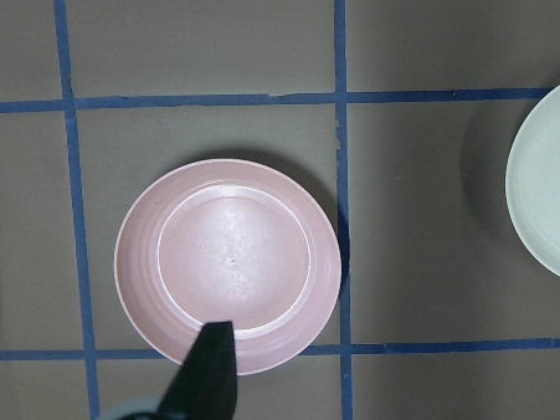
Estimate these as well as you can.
I need the approach-axis distance from the fingertips to the pink plate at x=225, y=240. In cm, please. No need to be exact.
Answer: 37 centimetres
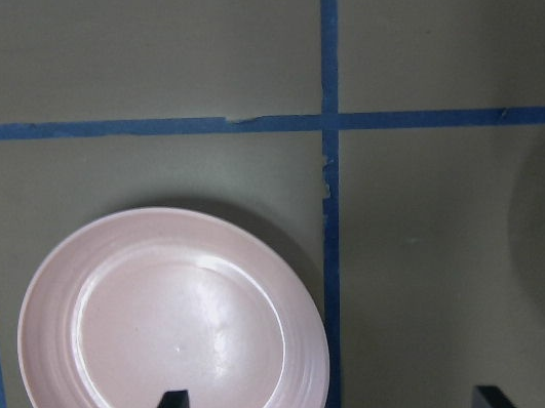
I need the approach-axis distance from the fingertips to the pink plate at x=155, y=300. In cm, please. No need to be exact.
Answer: 16 centimetres
